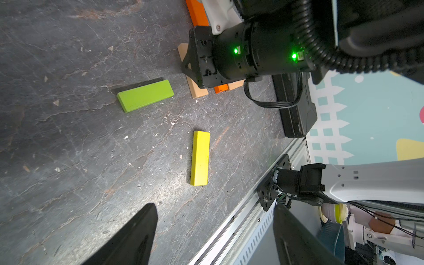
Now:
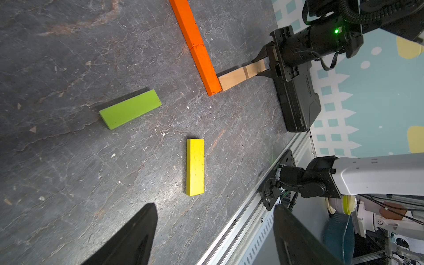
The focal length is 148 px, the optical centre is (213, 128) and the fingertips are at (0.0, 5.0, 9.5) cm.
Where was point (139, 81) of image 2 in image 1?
[154, 70]
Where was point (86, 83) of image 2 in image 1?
[107, 66]
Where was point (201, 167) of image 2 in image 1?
[205, 159]
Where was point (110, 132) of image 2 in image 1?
[125, 115]
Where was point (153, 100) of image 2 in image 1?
[166, 90]
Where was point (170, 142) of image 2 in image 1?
[178, 132]
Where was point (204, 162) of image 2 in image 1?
[209, 155]
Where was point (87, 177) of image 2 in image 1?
[101, 155]
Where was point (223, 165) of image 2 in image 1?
[225, 161]
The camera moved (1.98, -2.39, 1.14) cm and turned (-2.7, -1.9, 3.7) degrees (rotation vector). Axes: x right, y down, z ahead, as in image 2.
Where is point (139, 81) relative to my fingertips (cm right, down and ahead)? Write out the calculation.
Same point in image 1: (154, 70)
Lens distortion: small
With the camera's turn undone = (154, 70) rotated by (2.7, 1.9, -3.7) degrees = (155, 66)
Disparity in x = 155 - 139 = 16 px
Pixels from centre = 155 - 213 = -58 px
Depth = (focal length * move right - pixels from centre * move ahead) / disparity = (148 * 1.98 - (-58) * 1.14) / 16 = (293.04 - (-66.12)) / 16 = 359.16 / 16 = 22.4 cm
Right of the camera ~ -11.3 cm
Down from the camera ~ -6.7 cm
Offset = (right, down, depth) - fingertips = (-11.3, -6.7, 22.4) - (0.0, 5.0, 9.5) = (-11.3, -11.7, 12.9) cm
Would the fingertips close on that exact spot? no
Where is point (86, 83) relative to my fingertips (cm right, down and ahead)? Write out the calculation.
Same point in image 1: (107, 66)
Lens distortion: small
With the camera's turn undone = (107, 66) rotated by (2.7, 1.9, -3.7) degrees = (108, 66)
Disparity in x = 108 - 86 = 22 px
Pixels from centre = 108 - 213 = -105 px
Depth = (focal length * move right - pixels from centre * move ahead) / disparity = (148 * 1.98 - (-105) * 1.14) / 22 = (293.04 - (-119.7)) / 22 = 412.74 / 22 = 18.8 cm
Right of the camera ~ -16.2 cm
Down from the camera ~ -5.4 cm
Offset = (right, down, depth) - fingertips = (-16.2, -5.4, 18.8) - (0.0, 5.0, 9.5) = (-16.2, -10.4, 9.3) cm
Would the fingertips close on that exact spot? no
